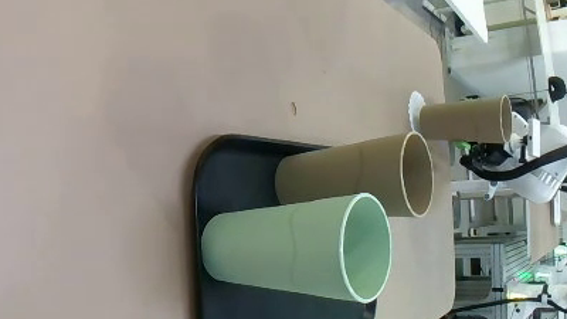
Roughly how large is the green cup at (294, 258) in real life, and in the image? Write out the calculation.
Actual span: about 16.9 cm
Edges: (207, 271), (390, 244)
Apparent span = sqrt((390 - 207)^2 + (271 - 244)^2) = 185 px
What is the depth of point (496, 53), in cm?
392.1
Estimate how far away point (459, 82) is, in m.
4.36
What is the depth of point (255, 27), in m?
0.55
